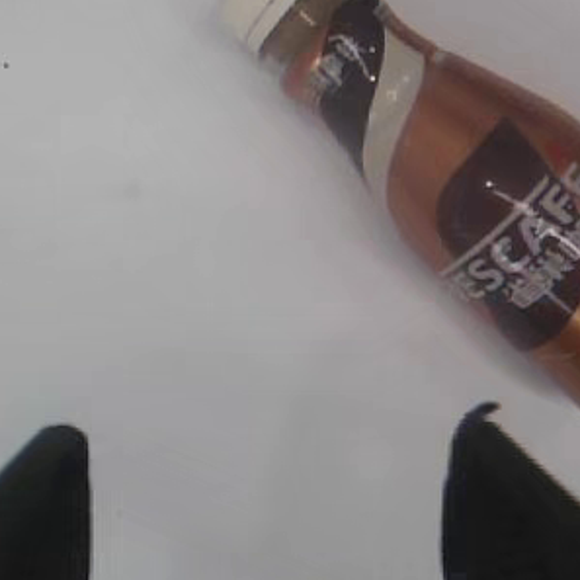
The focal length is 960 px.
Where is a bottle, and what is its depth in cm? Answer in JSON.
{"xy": [528, 217], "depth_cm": 24.2}
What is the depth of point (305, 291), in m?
0.294
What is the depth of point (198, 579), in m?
0.293
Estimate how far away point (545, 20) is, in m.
0.296
